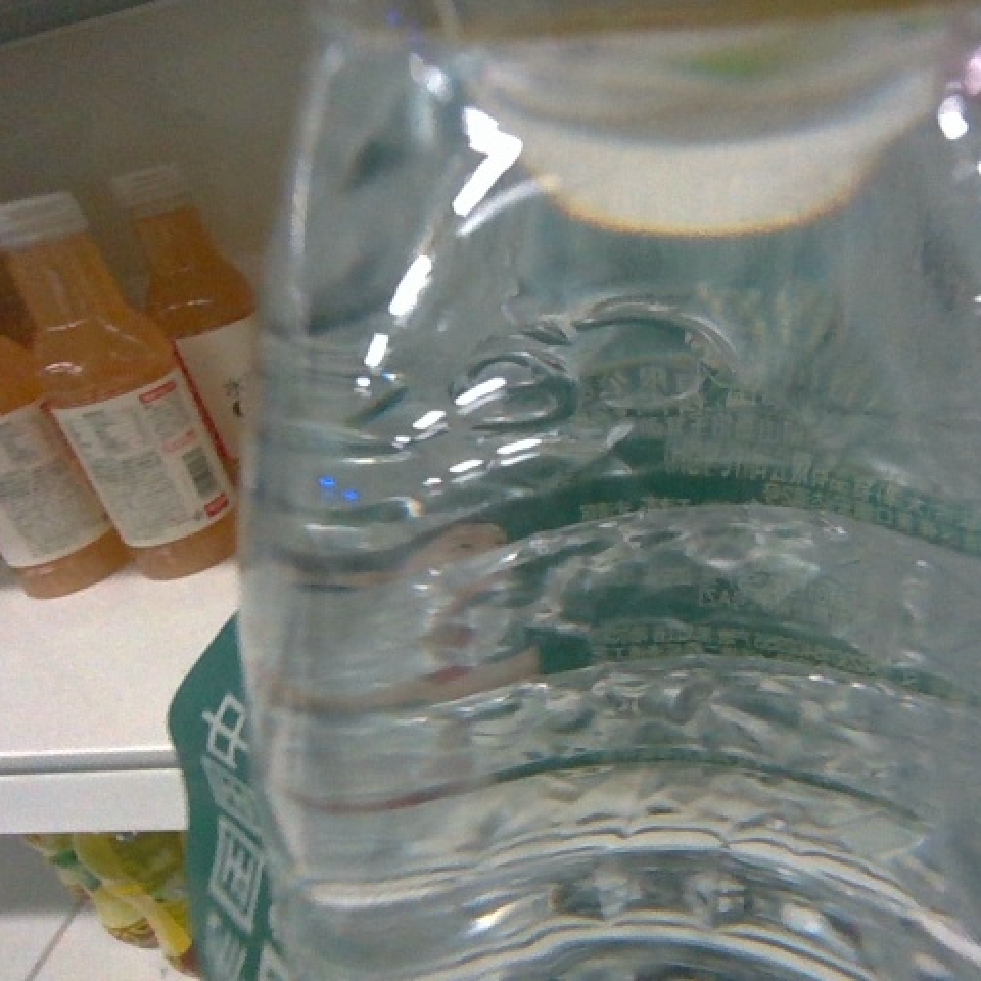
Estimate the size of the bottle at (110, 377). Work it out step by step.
True span ≈ 19.9 cm
Endpoints: (32, 198), (195, 571)
Span in pixels = sqrt((195 - 32)^2 + (571 - 198)^2) = 407 px
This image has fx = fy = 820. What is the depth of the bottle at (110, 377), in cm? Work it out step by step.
Depth = focal length * true span / span in pixels = 820 * 19.9 / 407 = 40.1 cm
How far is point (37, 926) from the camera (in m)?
0.646
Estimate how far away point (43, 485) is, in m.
0.428
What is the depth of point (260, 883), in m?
0.105
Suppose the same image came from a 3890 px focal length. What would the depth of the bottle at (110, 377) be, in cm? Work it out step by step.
Depth = focal length * true span / span in pixels = 3890 * 19.9 / 407 = 190.2 cm
